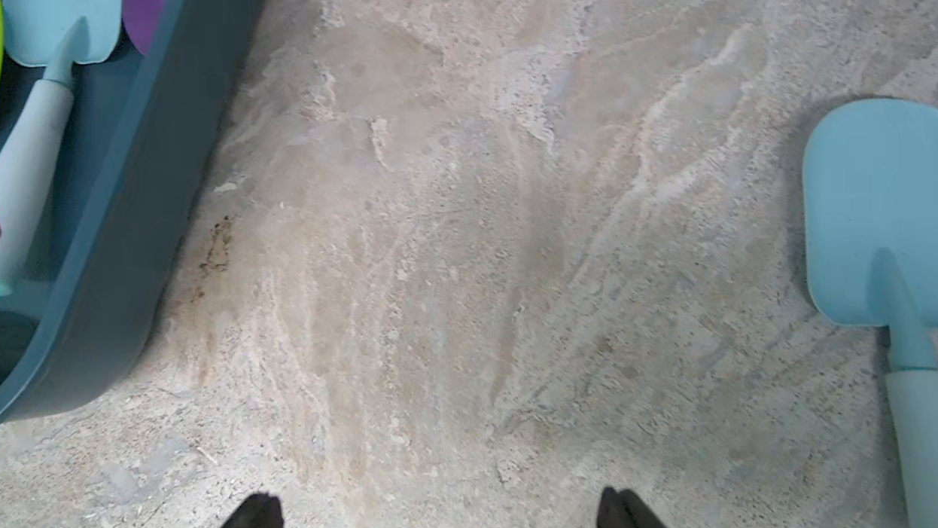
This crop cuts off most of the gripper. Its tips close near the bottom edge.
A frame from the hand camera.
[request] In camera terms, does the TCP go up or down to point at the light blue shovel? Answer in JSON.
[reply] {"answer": "up"}
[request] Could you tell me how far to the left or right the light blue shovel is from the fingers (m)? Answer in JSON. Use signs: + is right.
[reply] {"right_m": 0.189}
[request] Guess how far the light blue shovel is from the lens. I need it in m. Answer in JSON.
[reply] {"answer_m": 0.201}
